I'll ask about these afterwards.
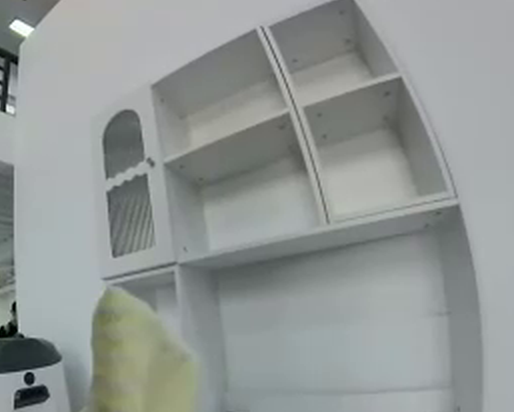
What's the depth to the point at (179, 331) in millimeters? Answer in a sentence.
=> The camera is 1024 millimetres from the point at (179, 331).
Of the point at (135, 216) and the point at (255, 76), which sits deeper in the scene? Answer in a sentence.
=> The point at (255, 76) is the farther one.
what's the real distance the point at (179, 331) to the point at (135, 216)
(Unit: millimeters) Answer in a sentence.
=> That's roughly 461 millimetres.
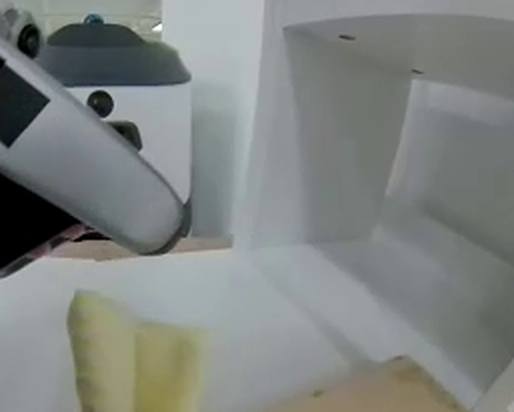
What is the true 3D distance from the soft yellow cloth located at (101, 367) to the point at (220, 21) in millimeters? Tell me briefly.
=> About 982 millimetres.
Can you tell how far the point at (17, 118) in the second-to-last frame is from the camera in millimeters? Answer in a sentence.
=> The point at (17, 118) in the second-to-last frame sits about 1871 millimetres away.
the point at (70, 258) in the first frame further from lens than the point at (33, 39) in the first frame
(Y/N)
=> N.
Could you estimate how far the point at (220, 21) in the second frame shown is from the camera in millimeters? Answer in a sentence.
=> It's about 865 millimetres away.
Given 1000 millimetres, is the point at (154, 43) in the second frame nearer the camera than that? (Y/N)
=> Y.
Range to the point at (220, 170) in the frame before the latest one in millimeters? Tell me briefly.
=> 1063 millimetres, roughly.
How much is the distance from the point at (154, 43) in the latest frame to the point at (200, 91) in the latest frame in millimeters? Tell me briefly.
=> 370 millimetres or so.
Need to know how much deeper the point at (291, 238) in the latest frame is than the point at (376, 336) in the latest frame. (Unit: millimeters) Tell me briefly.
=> Roughly 132 millimetres.
